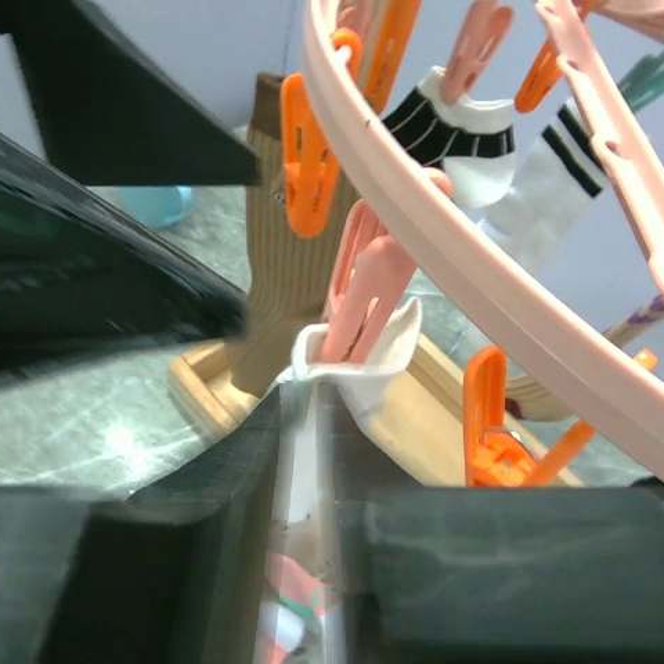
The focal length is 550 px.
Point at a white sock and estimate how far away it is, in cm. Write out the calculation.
Position in the image: (461, 137)
Edges: (419, 85), (511, 180)
Span in pixels = sqrt((511 - 419)^2 + (180 - 85)^2) = 132 px
True span: about 8.6 cm
Depth = focal length * true span / span in pixels = 550 * 8.6 / 132 = 35.8 cm
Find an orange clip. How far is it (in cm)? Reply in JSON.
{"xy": [310, 165], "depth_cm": 20.2}
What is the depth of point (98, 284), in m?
0.119
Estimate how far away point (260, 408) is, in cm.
12.1
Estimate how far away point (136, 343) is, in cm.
12.8
